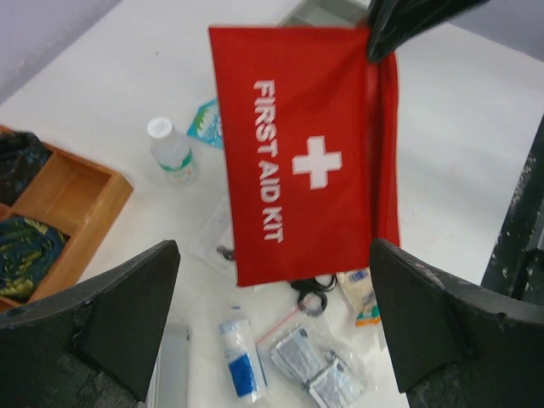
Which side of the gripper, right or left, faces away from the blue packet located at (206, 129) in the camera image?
right
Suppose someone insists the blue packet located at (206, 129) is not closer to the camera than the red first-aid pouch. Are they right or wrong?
right
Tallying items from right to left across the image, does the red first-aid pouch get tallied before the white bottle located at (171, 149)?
yes
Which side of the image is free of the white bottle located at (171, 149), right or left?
right
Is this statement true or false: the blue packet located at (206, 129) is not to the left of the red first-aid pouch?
false
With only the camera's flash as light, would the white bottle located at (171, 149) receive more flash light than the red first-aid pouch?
no
